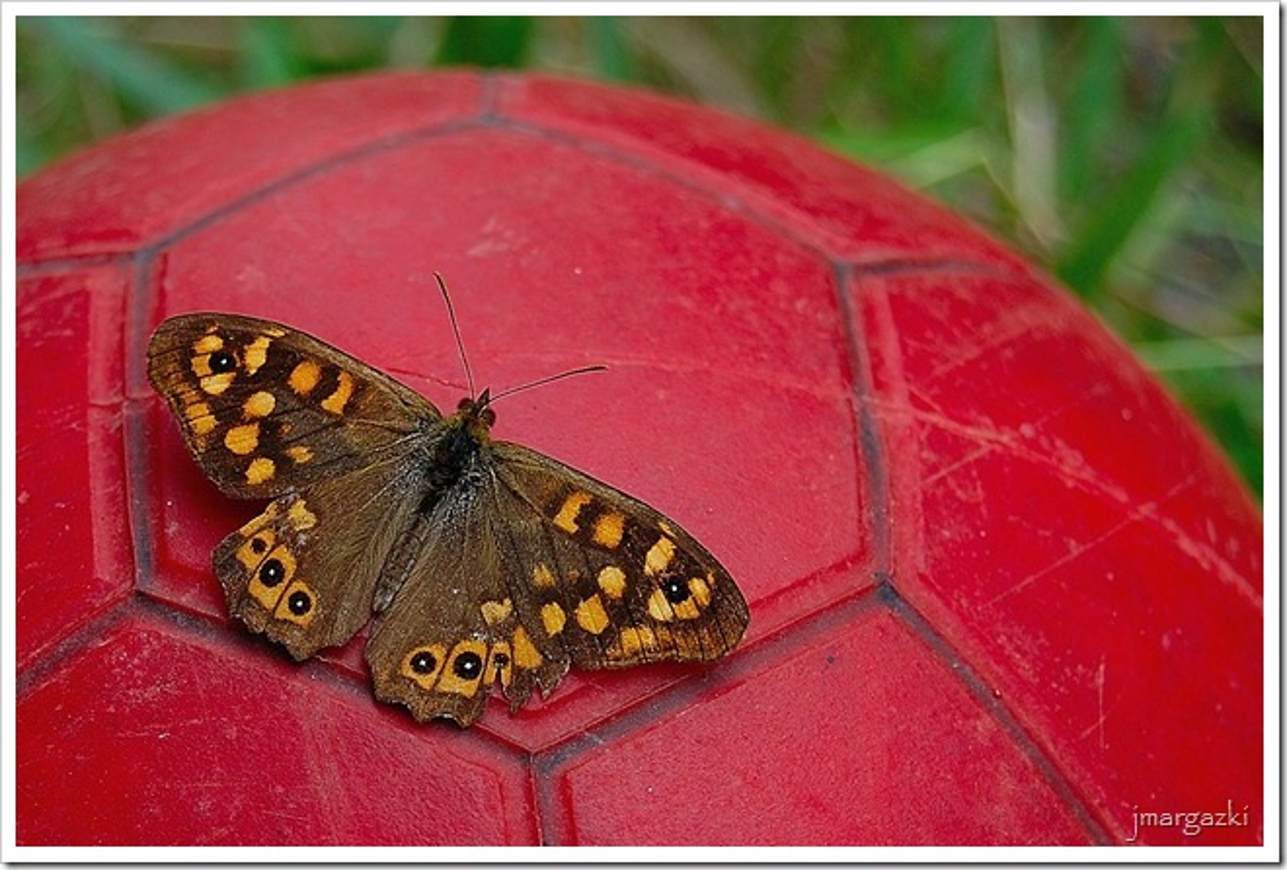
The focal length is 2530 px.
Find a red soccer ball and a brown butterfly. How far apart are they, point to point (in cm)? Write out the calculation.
Red soccer ball: pixel (728, 404), depth ≈ 18.0 cm
Brown butterfly: pixel (424, 525), depth ≈ 16.5 cm
Difference in the image plane ≈ 2.2 cm
Depth difference = 18.0 - 16.5 = 1.5 cm
Distance = sqrt(difference in the image plane^2 + depth difference^2) = sqrt(2.2^2 + 1.5^2) = 2.7 cm
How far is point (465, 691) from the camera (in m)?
0.163
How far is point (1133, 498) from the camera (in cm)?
19.3
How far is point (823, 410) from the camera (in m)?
0.182
